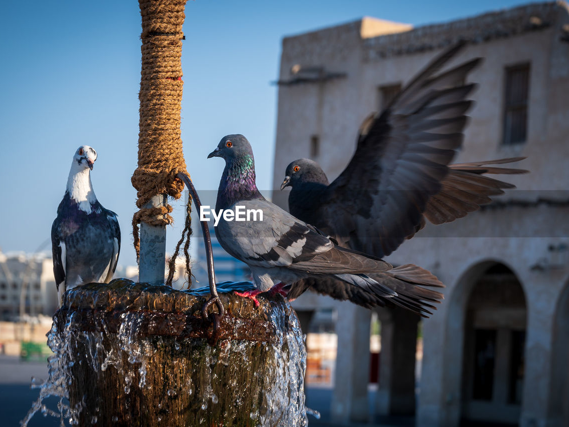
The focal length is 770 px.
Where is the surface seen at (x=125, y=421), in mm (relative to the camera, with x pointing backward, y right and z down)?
(-3333, -691, 904)

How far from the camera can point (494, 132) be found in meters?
15.6

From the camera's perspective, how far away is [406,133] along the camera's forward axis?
3.80 m

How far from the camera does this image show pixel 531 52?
49.2 feet

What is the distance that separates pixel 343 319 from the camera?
17272mm

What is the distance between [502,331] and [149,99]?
50.8ft

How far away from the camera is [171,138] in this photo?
12.5 ft

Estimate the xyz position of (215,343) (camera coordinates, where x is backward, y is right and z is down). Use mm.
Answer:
(-3350, -302, 567)

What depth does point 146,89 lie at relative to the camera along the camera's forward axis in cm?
387

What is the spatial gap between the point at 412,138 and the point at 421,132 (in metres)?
0.07

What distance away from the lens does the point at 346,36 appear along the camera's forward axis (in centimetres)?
1848

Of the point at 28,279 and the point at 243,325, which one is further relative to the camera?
the point at 28,279

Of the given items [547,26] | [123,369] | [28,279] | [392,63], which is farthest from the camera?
[28,279]

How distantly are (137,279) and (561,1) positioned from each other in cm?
1295

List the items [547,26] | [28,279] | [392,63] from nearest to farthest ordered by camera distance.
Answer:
[547,26], [392,63], [28,279]

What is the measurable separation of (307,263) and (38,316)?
45988 millimetres

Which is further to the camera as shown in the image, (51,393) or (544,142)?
(544,142)

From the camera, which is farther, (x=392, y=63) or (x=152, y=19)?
(x=392, y=63)

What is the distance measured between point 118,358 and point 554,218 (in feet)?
41.5

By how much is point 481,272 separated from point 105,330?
13.6m

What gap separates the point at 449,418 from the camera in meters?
15.7

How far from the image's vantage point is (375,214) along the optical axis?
423 centimetres

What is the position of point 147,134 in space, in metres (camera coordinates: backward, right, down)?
(-3.82, -0.68, -0.39)
